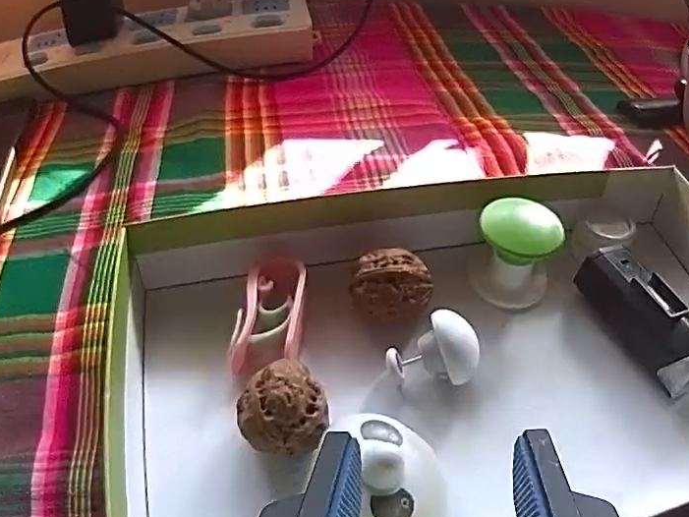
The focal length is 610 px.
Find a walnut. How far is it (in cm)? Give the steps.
Position in the image: (284, 414)
Edge pixels: (282, 360), (282, 454)
Span in pixels = 454 - 360 = 94 px
True span ≈ 2.8 cm
Distance from the camera = focal length * true span / span in pixels = 610 * 2.8 / 94 = 18.2 cm
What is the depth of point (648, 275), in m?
0.236
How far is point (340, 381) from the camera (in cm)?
20.8
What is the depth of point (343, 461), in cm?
10.8
